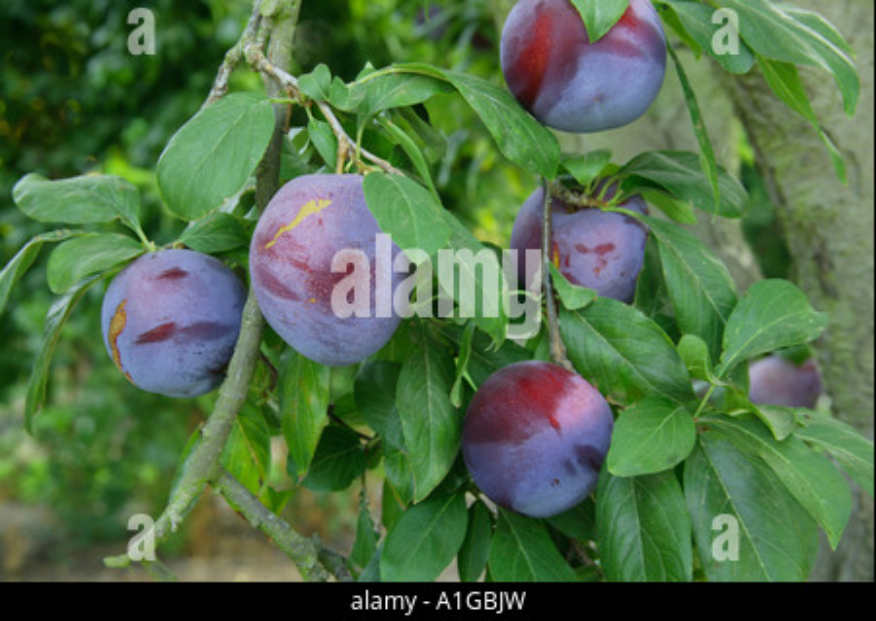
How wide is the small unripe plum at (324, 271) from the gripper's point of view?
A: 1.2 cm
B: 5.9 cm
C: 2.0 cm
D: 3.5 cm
B
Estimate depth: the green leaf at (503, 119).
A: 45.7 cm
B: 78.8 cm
A
